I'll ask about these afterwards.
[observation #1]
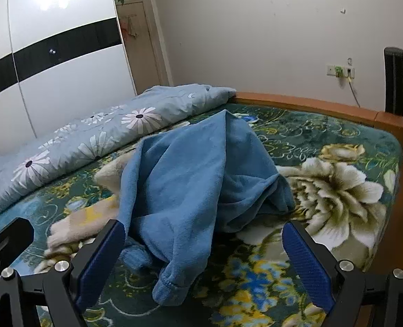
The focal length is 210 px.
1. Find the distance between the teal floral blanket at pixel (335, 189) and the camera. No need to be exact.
30 centimetres
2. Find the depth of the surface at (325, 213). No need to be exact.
27 centimetres
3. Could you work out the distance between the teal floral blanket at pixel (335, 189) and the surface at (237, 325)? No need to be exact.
26 centimetres
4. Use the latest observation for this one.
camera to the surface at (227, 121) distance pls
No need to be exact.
35 centimetres
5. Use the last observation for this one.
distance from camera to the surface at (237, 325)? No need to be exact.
18 centimetres
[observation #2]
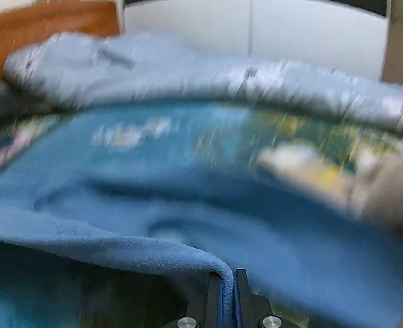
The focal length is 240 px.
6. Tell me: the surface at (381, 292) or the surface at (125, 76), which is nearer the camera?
The surface at (381, 292)
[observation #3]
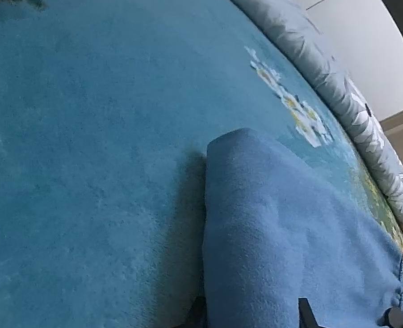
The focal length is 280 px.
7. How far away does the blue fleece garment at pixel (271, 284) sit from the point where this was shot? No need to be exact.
9 centimetres
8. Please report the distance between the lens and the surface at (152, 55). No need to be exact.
20 centimetres
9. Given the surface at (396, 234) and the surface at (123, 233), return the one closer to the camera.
The surface at (123, 233)
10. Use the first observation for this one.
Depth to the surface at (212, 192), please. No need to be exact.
23 centimetres
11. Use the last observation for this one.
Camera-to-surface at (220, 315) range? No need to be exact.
9 centimetres
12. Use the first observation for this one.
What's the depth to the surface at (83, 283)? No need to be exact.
7 centimetres
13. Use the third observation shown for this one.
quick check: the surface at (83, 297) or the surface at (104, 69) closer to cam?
The surface at (83, 297)
